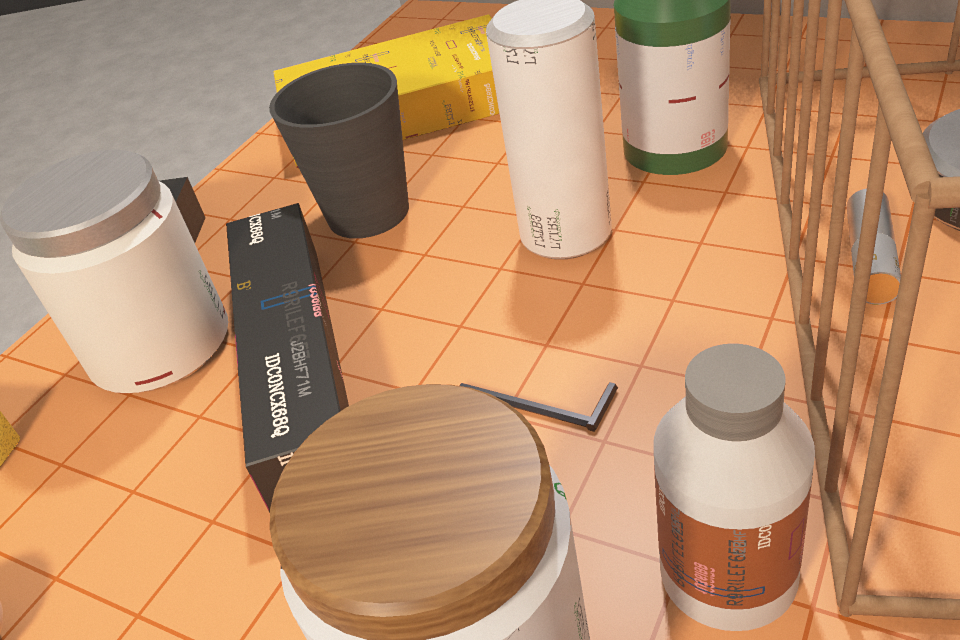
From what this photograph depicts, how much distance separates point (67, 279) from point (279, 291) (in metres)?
0.100

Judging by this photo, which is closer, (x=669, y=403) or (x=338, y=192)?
(x=669, y=403)

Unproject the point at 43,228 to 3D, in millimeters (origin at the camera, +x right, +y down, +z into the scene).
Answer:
(-200, -42, 415)

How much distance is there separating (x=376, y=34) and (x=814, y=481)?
1.856ft

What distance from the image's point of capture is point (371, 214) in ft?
1.787

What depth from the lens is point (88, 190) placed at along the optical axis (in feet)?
1.428

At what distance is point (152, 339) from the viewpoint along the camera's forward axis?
1.500 ft

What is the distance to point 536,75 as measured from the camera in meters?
0.431

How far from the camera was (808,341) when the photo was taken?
421 millimetres

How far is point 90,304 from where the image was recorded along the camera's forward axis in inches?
17.13

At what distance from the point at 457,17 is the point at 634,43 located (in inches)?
12.35

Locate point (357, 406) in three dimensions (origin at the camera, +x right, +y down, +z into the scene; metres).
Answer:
(-0.032, 0.023, 0.240)

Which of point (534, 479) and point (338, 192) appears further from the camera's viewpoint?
point (338, 192)

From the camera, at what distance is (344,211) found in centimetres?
54.2

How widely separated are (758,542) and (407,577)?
14.5 cm

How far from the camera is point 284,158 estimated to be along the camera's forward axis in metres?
0.648

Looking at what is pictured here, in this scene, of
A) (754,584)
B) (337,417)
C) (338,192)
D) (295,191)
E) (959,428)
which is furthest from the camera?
(295,191)
